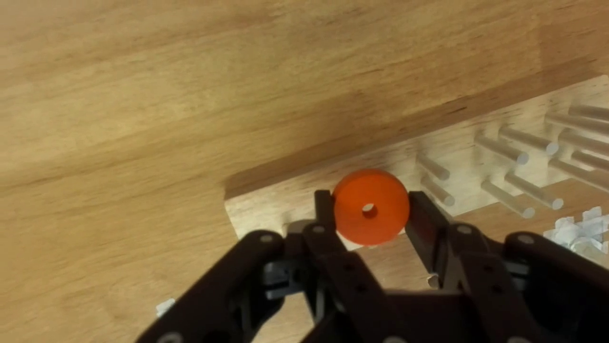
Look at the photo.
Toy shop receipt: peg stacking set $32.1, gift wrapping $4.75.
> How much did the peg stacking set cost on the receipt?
The peg stacking set cost $32.1.
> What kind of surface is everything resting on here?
Everything is resting on a flat surface with a visible wood grain.
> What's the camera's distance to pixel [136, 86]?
about 6.7in
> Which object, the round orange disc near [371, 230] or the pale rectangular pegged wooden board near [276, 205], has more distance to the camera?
the pale rectangular pegged wooden board
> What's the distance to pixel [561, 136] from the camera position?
about 7.4in
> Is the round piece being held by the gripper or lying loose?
Held by the gripper
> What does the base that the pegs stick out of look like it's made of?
The base seems to be made of pale wood.
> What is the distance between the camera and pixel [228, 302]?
about 3.5in
